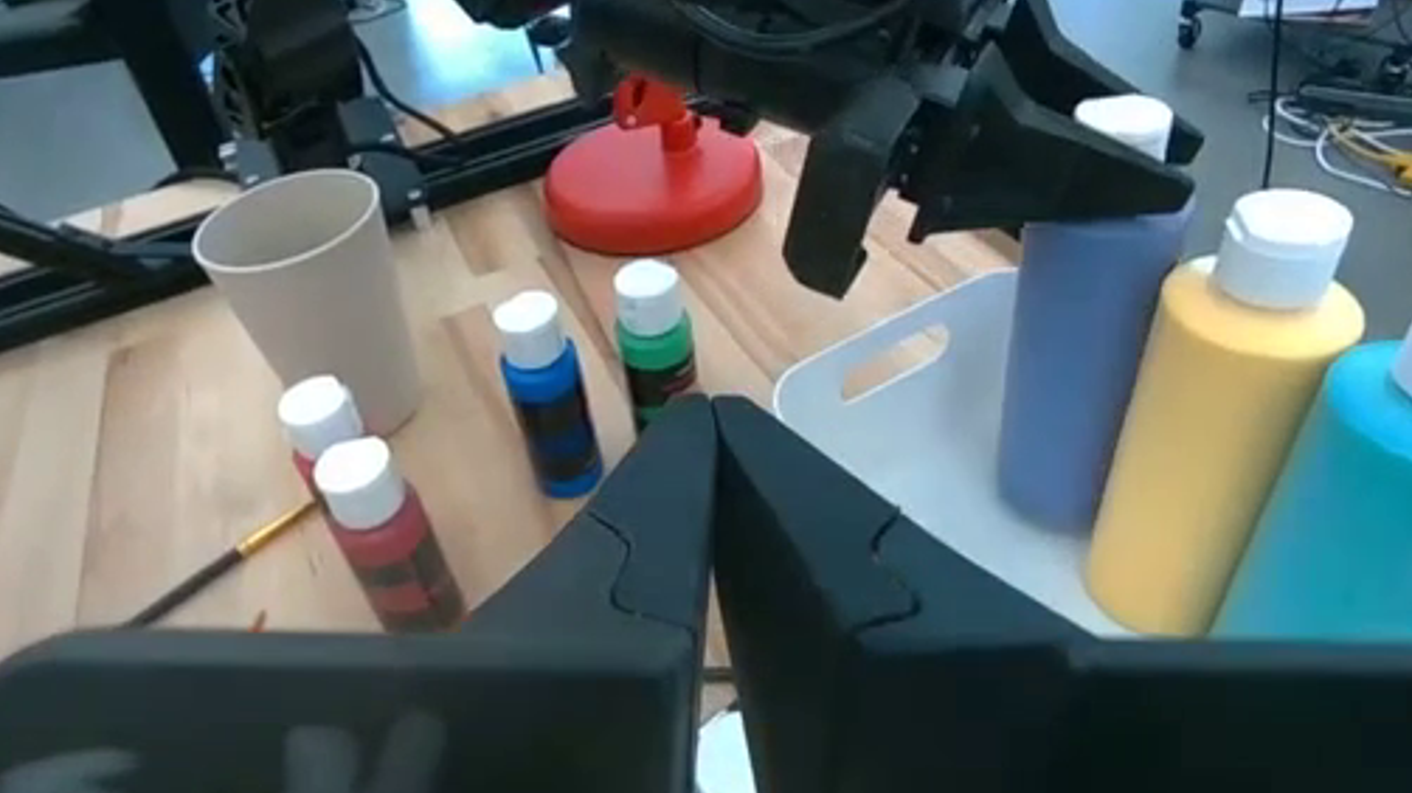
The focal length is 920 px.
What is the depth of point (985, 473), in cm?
39.6
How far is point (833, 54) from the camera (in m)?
0.279
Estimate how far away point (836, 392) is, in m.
0.362
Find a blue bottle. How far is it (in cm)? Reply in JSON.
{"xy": [544, 383], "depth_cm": 38.4}
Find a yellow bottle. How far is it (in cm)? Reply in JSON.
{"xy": [1255, 319], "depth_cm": 24.7}
